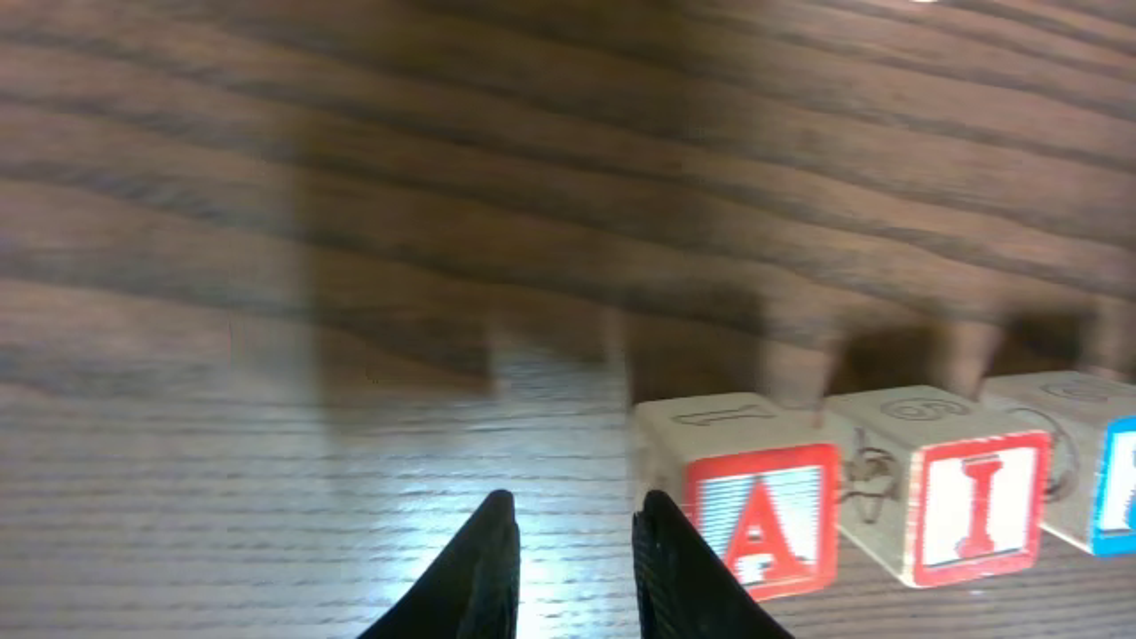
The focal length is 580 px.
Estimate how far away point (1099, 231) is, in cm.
14.1
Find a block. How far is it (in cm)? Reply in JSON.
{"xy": [945, 460], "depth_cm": 10.6}
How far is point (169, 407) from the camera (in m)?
0.105
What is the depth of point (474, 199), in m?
0.110
